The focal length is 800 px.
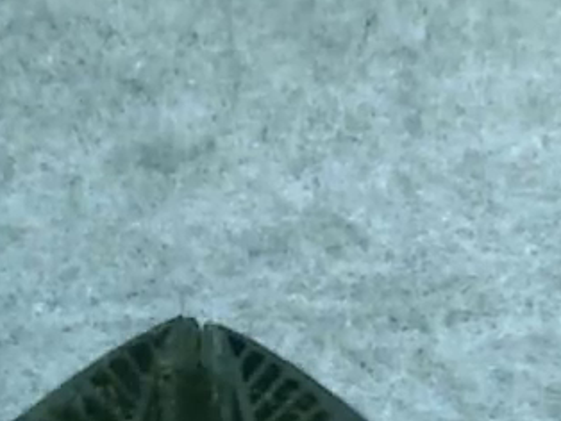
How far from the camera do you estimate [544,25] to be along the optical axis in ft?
0.547

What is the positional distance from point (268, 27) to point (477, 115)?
4.6cm

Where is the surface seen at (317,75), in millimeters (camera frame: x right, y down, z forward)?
(7, -27, 163)

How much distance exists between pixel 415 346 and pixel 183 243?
0.049 m

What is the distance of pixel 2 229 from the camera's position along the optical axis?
0.155 metres

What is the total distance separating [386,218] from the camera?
15.9cm

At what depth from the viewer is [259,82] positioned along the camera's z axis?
16.2 cm

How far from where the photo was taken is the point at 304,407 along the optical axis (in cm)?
10.5

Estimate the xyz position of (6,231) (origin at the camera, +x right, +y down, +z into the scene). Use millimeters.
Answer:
(-53, 4, 155)

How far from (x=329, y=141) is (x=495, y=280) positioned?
0.042 m

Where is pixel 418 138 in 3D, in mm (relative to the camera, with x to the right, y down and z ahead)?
(28, -14, 162)

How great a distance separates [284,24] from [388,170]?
3.7 centimetres

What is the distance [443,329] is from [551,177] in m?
0.037

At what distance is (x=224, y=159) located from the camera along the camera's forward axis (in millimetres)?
159

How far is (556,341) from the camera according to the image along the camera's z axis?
15.6 cm

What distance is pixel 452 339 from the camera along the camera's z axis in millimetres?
155

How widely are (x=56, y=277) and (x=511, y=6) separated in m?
0.107

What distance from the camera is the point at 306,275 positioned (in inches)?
6.14
